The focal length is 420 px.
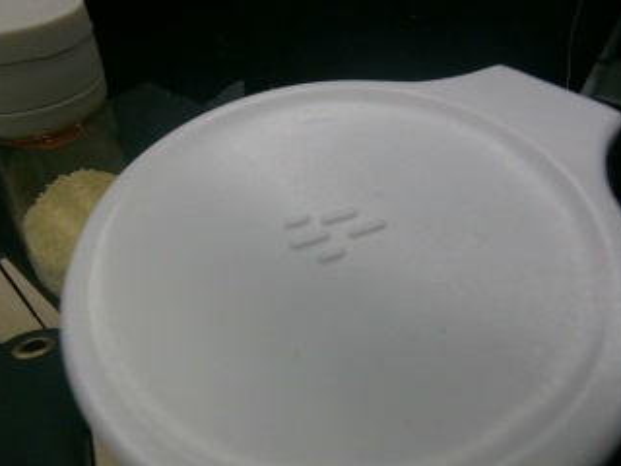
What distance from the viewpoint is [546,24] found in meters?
1.938

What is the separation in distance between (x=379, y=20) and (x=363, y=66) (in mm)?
165

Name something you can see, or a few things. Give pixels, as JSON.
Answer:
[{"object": "lid", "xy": [367, 282]}]

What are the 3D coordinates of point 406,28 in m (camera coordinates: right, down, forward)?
(0.354, -0.761, 1.589)

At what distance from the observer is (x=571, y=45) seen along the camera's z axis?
1.925 metres

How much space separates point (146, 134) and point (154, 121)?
24 millimetres

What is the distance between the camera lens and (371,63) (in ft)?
5.287

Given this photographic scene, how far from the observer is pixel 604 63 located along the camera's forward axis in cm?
186.3

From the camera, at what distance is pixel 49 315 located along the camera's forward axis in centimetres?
43.4

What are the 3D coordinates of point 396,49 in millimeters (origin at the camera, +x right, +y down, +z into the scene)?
(325, -698, 1624)

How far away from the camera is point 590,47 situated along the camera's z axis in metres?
1.871

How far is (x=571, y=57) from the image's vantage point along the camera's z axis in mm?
1949

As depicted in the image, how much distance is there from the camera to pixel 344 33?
4.911ft
